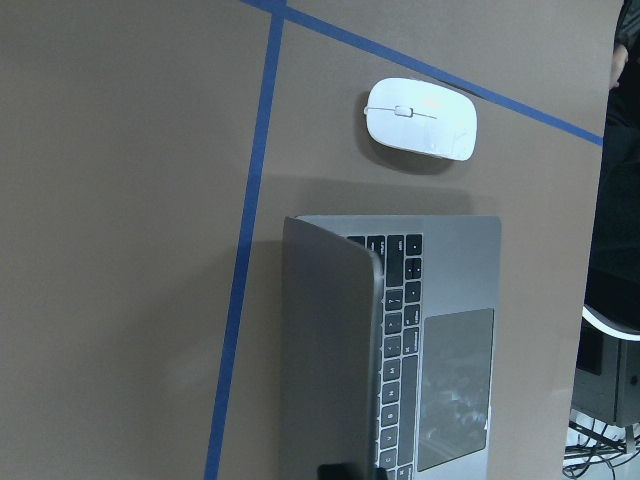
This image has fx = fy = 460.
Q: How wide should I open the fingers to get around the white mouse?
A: Around 5.8 cm.
